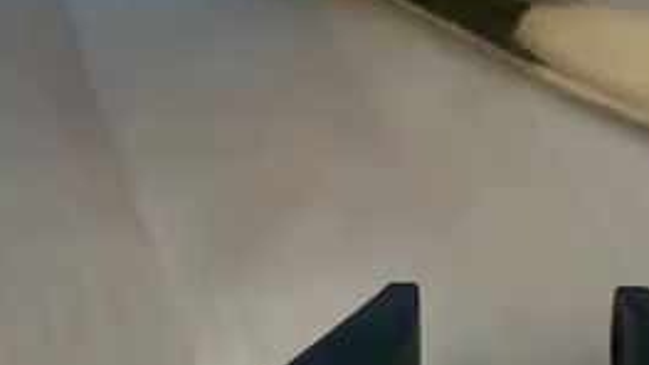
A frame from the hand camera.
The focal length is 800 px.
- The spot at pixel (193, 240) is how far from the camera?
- 147 mm
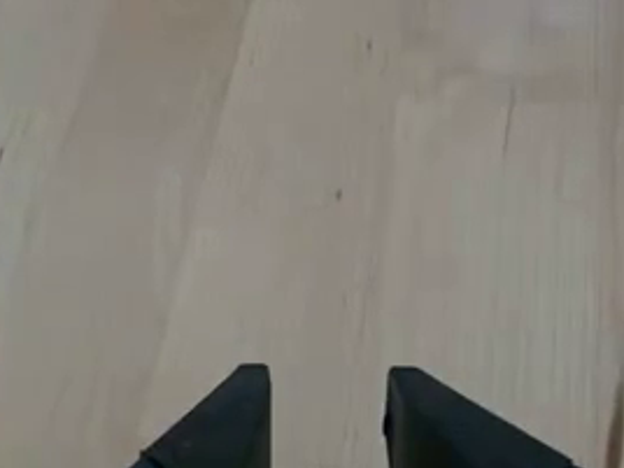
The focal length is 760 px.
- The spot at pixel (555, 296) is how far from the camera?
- 167 mm
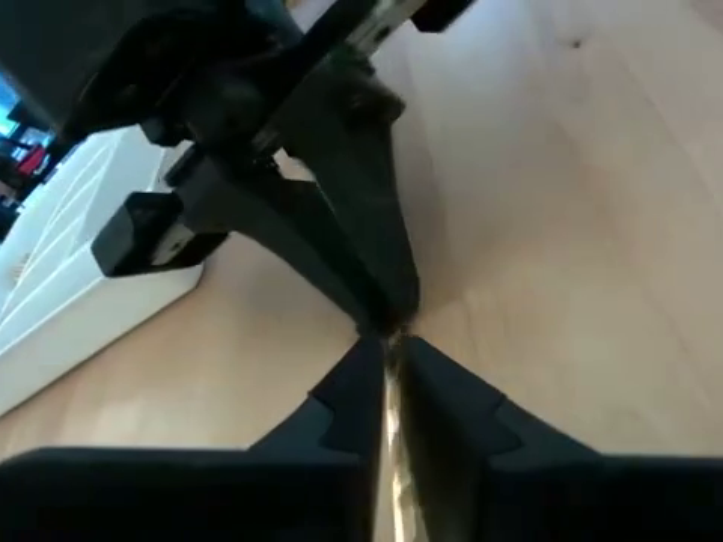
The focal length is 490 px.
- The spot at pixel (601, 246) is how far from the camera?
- 138 mm
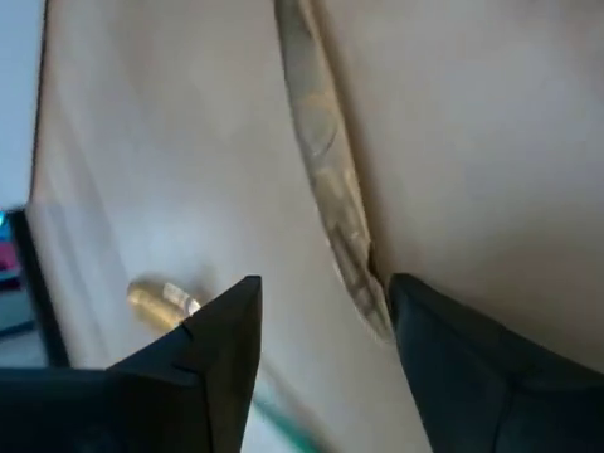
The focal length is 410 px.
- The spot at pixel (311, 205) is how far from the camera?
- 133 mm
